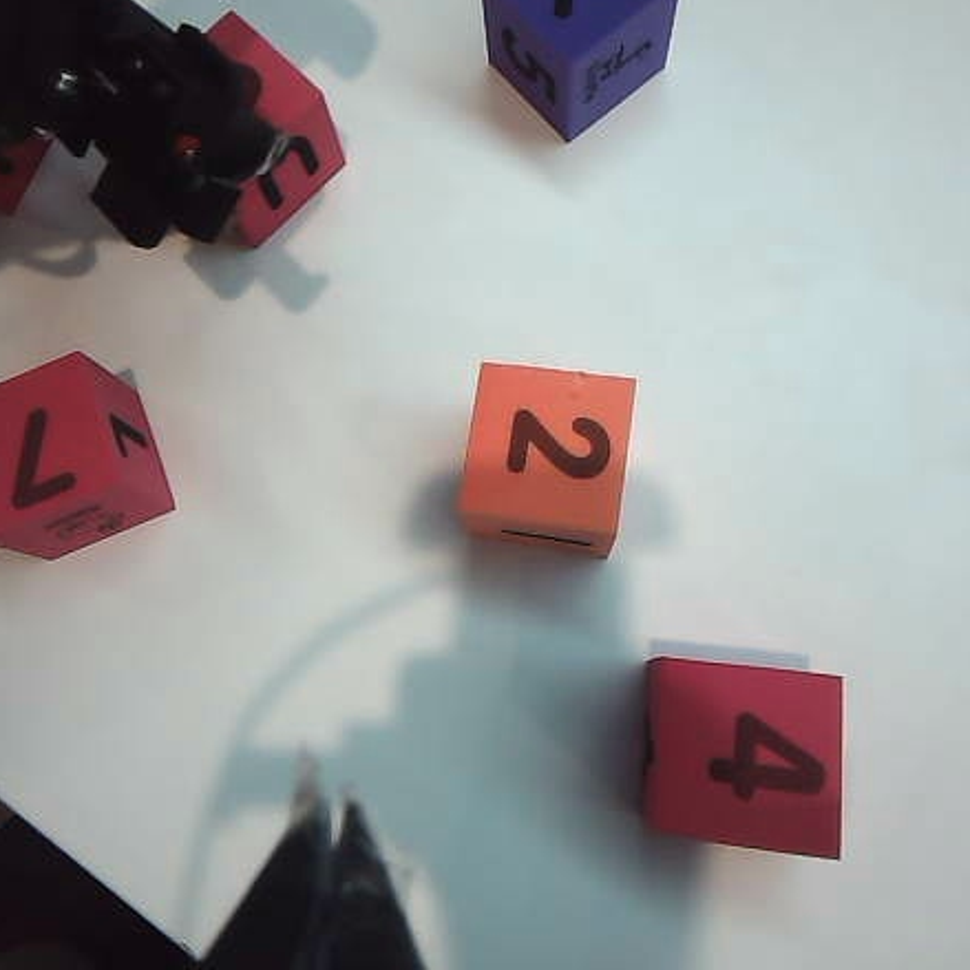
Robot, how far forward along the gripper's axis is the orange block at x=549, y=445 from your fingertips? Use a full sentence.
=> Depth-wise, along the approach, the orange block at x=549, y=445 lies in front of the fingers by 20.6 cm.
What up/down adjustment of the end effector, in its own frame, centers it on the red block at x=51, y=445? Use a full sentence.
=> For the arm to point straight at the red block at x=51, y=445, its up/down shift in the gripper's own frame is 9.5 cm down.
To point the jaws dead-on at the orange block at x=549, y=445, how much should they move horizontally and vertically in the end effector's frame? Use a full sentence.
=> Aligning the claw with the orange block at x=549, y=445 in the gripper's frame takes 4.3 cm right and 8.5 cm down.
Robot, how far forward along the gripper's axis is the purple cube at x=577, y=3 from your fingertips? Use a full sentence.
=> Depth-wise, along the approach, the purple cube at x=577, y=3 lies in front of the fingers by 31.9 cm.
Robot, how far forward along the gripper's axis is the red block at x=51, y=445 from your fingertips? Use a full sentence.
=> Depth-wise, along the approach, the red block at x=51, y=445 lies in front of the fingers by 21.9 cm.
